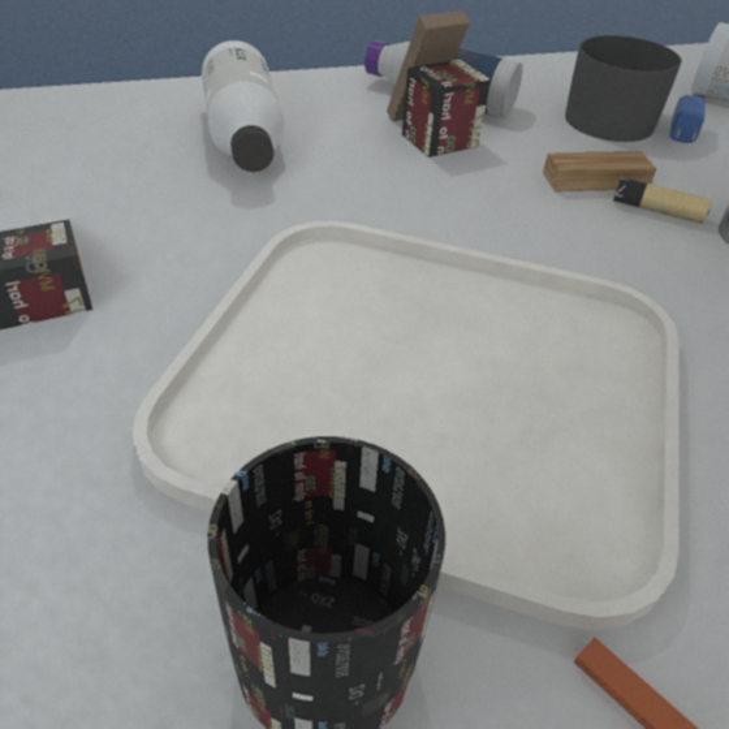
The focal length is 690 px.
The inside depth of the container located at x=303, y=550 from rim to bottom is 85 millimeters.
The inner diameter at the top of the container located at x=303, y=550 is 65 millimeters.
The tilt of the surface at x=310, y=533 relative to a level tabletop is 89°.
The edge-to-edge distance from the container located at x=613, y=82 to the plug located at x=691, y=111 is 11 millimeters.
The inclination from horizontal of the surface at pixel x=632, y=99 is 88°.
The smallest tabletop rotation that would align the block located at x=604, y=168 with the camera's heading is 80°.
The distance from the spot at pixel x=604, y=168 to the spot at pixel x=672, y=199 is 55 millimeters.
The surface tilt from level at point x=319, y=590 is 0°.
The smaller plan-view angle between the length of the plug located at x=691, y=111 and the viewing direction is 18°.
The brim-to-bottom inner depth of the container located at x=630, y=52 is 55 millimeters.
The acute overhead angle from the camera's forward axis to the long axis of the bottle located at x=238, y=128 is 15°.
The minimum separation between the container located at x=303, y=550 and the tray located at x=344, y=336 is 8 millimeters.
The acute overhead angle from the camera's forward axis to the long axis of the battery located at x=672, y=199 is 68°.
